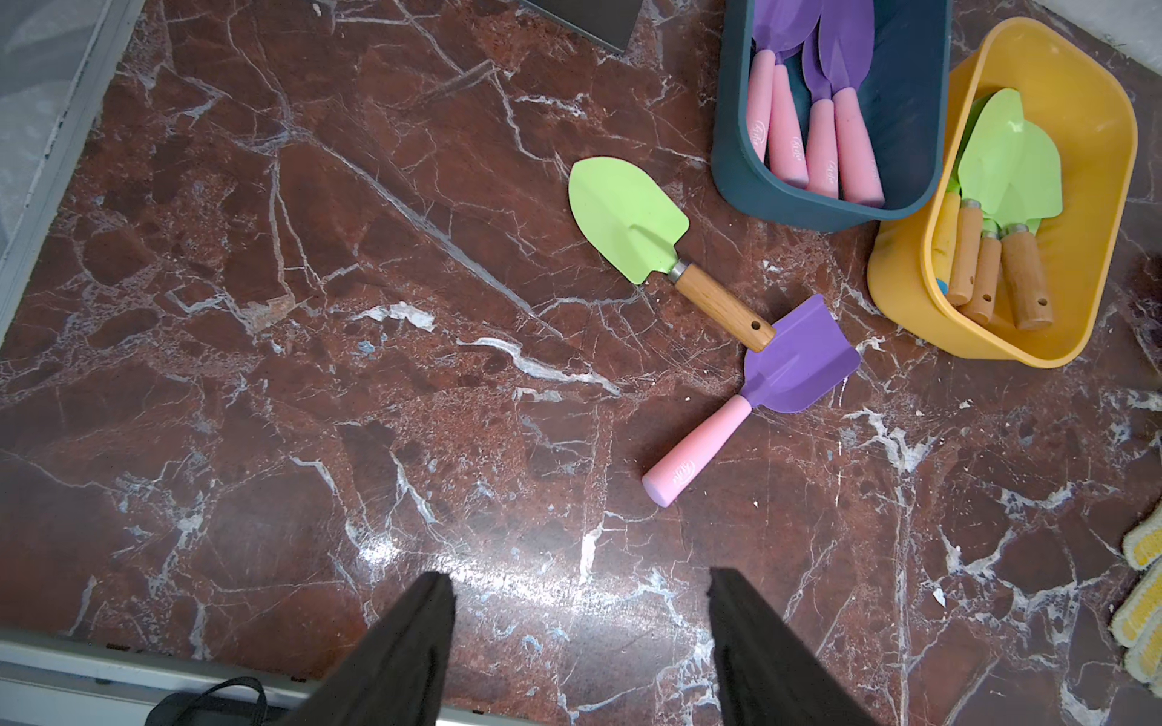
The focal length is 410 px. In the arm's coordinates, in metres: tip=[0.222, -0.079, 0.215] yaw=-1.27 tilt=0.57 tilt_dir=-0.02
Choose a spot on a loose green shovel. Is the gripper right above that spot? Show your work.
Loose green shovel: at (629, 221)
Where the gripper would land: (521, 456)
Offset right in the picture ≈ 0.083 m
Offset up in the picture ≈ 0.170 m
Picture right, in the arm's axes = (cos(yaw), sin(yaw)) = (cos(-1.27), sin(-1.27)) = (0.296, -0.955)
Picture up, in the arm's axes = (-sin(yaw), cos(yaw)) = (0.955, 0.296)
Move = offset right × picture right + offset up × picture up = 0.083 × (0.296, -0.955) + 0.170 × (0.955, 0.296) = (0.187, -0.029) m
Goal = tip + move = (0.222, -0.079) + (0.187, -0.029) = (0.409, -0.108) m
Distance to move = √(0.187² + (-0.029)²) = 0.189 m
Lined up (within 0.02 m)? 0.189 ≥ 0.02, so no
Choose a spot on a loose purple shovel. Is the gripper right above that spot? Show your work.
Loose purple shovel: at (797, 359)
Where the gripper would land: (521, 456)
Offset right in the picture ≈ 0.222 m
Offset up in the picture ≈ 0.069 m
Picture right, in the arm's axes = (cos(yaw), sin(yaw)) = (cos(-1.27), sin(-1.27)) = (0.296, -0.955)
Picture up, in the arm's axes = (-sin(yaw), cos(yaw)) = (0.955, 0.296)
Move = offset right × picture right + offset up × picture up = 0.222 × (0.296, -0.955) + 0.069 × (0.955, 0.296) = (0.132, -0.192) m
Goal = tip + move = (0.222, -0.079) + (0.132, -0.192) = (0.354, -0.271) m
Distance to move = √(0.132² + (-0.192)²) = 0.233 m
Lined up (within 0.02 m)? 0.233 ≥ 0.02, so no
